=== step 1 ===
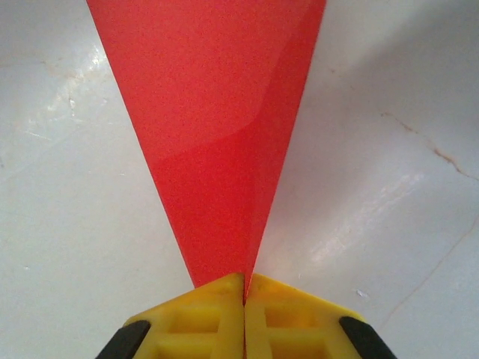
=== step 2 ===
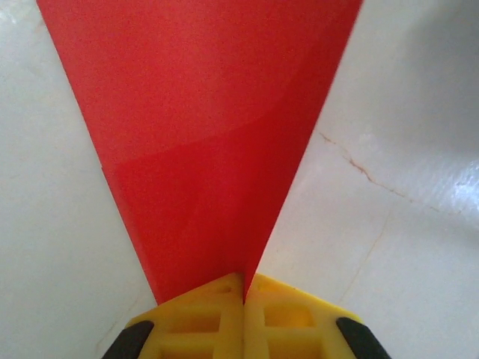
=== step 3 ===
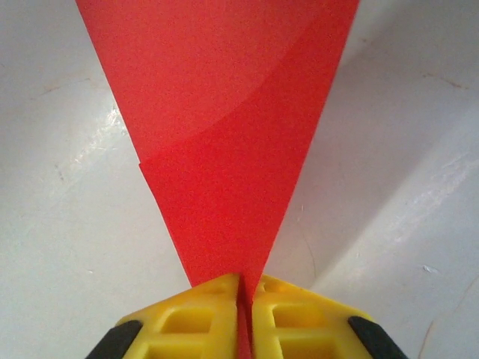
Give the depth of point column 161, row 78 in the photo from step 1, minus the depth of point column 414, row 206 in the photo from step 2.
-2 cm

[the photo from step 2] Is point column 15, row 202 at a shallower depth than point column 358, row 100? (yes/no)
yes

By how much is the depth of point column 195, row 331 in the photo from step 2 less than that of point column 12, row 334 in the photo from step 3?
5 cm

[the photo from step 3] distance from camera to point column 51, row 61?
12 cm

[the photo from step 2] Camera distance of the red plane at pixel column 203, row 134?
9 cm

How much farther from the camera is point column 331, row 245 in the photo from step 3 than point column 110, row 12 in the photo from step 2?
3 cm

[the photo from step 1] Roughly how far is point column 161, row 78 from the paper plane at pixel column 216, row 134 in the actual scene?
3 cm

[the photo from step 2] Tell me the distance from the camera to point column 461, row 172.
13 cm

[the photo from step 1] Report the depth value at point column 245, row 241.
11 cm

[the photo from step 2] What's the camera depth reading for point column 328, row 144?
11 cm

